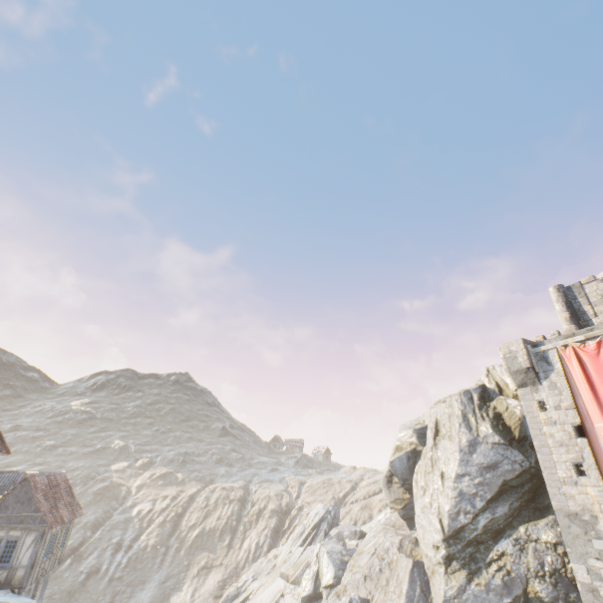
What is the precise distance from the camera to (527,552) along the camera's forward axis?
19373 millimetres

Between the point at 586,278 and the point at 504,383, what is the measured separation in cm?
958

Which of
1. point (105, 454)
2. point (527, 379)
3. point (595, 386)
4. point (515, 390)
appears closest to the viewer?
point (595, 386)

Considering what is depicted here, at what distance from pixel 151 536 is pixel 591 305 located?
191 feet

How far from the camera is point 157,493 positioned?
58062 millimetres

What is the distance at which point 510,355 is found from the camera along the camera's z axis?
2145 cm

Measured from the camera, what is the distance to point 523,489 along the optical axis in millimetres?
20961

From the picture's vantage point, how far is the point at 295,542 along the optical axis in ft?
128

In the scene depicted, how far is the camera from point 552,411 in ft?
62.7

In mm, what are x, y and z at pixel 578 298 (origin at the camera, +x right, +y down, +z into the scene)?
(20227, -238, 23775)

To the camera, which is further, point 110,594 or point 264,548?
point 264,548

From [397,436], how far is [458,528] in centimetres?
1261

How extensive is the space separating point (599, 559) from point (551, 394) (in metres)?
7.76

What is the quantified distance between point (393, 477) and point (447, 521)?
11982 millimetres

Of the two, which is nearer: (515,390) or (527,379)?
(527,379)

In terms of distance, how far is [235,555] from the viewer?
1733 inches

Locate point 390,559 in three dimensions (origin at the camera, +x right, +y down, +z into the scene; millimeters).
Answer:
(7510, 21968, 27808)

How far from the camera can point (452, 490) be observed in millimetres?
22813

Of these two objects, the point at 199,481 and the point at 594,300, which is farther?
the point at 199,481

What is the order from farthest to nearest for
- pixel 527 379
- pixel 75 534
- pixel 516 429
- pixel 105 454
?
pixel 105 454
pixel 75 534
pixel 516 429
pixel 527 379

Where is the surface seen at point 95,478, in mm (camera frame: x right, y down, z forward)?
(-38576, 33060, 59379)

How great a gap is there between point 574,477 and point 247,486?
2340 inches

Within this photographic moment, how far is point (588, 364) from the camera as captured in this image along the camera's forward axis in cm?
1794
